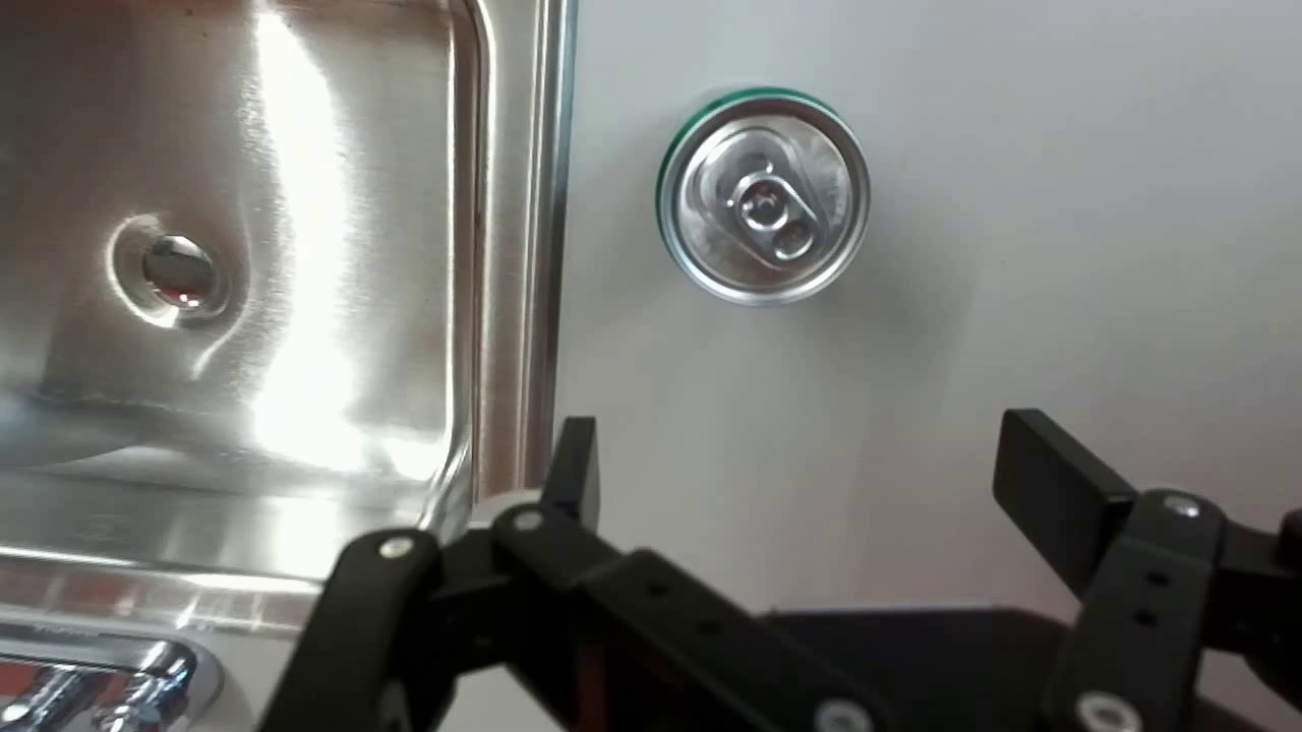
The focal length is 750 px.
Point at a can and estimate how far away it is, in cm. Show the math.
Position in the image: (761, 184)
Opposite edges: (762, 87), (762, 304)
Apparent size = 304 - 87 = 217 px
Real size ~ 7.8 cm
Distance from the camera = focal length * real size / apparent size = 750 * 7.8 / 217 = 27.0 cm
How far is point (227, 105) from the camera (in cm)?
38.3
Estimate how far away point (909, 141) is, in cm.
28.3
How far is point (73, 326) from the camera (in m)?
0.435
